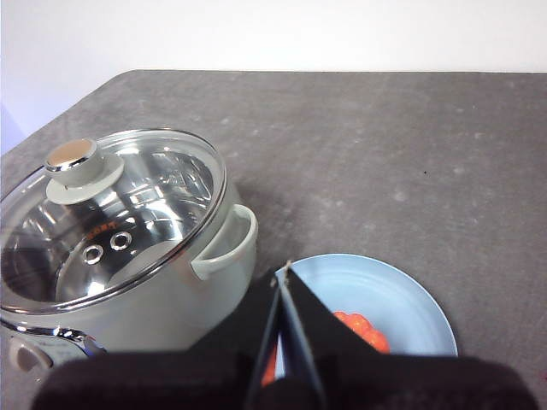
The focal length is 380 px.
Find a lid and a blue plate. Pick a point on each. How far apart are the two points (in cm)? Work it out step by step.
Lid: pixel (114, 204), depth ≈ 45.0 cm
Blue plate: pixel (352, 284), depth ≈ 39.9 cm
Gap across the image ≈ 27.9 cm
Depth gap = 45.0 - 39.9 = 5.1 cm
Distance = sqrt(gap across the image^2 + depth gap^2) = sqrt(27.9^2 + 5.1^2) = 28.4 cm
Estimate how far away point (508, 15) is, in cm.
59.9
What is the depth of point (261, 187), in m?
0.553
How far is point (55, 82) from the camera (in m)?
1.159
